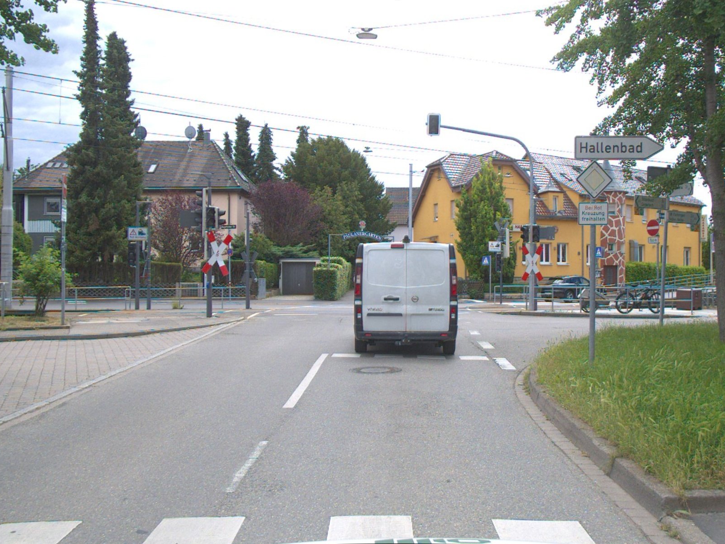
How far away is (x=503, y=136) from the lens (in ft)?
86.6

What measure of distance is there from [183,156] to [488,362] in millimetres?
50737

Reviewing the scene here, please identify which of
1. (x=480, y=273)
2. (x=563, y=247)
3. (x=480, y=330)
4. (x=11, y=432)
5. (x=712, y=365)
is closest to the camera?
(x=11, y=432)

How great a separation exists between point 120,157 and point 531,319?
27.5 m

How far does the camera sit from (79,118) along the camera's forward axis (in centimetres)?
4133

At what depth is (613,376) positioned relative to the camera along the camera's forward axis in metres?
8.04

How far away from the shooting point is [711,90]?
12641 mm

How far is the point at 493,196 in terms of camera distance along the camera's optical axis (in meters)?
52.3

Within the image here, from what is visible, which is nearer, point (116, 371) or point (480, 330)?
point (116, 371)

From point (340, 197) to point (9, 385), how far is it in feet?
171

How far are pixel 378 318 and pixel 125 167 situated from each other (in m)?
32.9

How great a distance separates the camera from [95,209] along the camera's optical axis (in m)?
40.2

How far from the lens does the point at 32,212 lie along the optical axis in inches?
2247

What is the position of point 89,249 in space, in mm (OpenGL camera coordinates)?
(-14922, 1205, -40816)

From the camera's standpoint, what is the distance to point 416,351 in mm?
13483

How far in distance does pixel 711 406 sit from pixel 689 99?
29.4ft

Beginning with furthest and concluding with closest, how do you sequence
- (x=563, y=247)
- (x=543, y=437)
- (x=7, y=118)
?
(x=563, y=247) → (x=7, y=118) → (x=543, y=437)

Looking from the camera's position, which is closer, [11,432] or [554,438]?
[554,438]

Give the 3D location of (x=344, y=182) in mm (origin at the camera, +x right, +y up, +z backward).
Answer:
(-1518, 7260, -62107)

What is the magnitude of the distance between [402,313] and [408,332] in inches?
12.5

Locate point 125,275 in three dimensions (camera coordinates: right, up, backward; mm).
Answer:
(-13469, -200, -42200)

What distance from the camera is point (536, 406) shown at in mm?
8263
